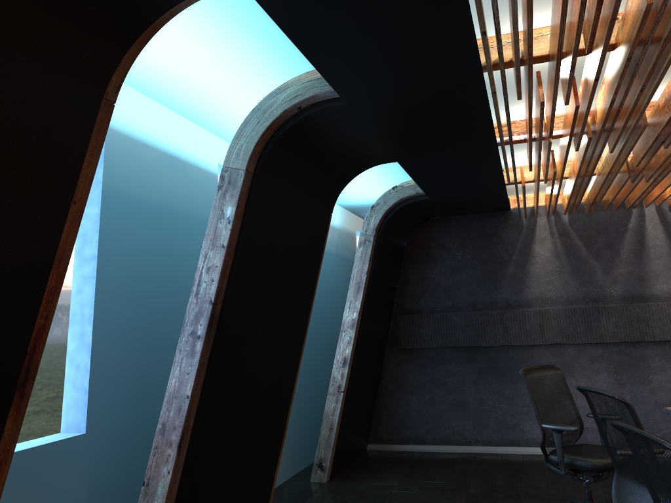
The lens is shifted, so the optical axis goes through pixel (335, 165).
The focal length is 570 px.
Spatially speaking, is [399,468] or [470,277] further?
[470,277]

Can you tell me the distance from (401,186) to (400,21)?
419 cm

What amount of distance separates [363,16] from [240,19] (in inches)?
50.0

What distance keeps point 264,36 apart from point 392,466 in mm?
5446

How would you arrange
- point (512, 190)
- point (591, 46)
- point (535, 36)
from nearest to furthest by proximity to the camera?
point (591, 46), point (535, 36), point (512, 190)

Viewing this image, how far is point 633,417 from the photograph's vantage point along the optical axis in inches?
123

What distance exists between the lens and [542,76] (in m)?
4.76

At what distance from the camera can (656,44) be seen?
2928mm

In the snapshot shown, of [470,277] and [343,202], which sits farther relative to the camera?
[343,202]

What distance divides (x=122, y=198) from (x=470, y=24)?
2897 mm

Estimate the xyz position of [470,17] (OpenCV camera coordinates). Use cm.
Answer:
(64, -70, 272)

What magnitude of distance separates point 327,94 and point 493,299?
16.7 feet

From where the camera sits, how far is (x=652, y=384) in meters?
6.92

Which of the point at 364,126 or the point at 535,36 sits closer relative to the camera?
the point at 535,36

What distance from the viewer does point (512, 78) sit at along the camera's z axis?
15.6ft

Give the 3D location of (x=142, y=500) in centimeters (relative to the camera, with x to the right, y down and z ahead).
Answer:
(-114, 198, 339)

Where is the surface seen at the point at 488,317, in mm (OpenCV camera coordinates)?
(2041, 2028, 7666)

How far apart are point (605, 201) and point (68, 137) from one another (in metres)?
6.63

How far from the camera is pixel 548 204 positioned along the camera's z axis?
22.3 ft

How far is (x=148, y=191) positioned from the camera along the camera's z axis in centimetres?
465

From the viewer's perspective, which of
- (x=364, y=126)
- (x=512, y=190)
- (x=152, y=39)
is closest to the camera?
(x=152, y=39)

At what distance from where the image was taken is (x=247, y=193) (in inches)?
148

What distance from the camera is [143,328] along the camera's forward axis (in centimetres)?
439
